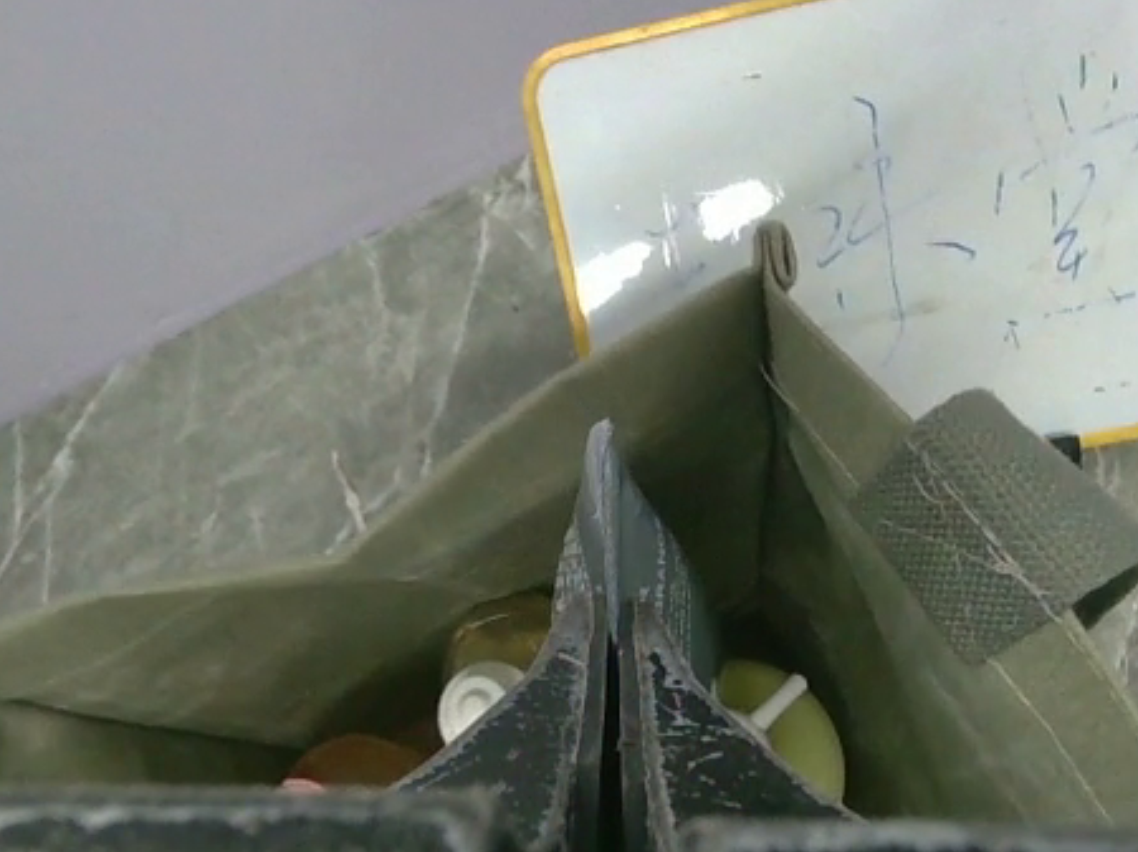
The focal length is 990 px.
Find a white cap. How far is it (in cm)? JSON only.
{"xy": [469, 681], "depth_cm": 28.2}
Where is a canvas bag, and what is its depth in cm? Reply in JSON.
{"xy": [919, 557], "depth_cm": 18.2}
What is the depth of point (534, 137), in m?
0.417
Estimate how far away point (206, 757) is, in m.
0.289
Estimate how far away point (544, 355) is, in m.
0.527
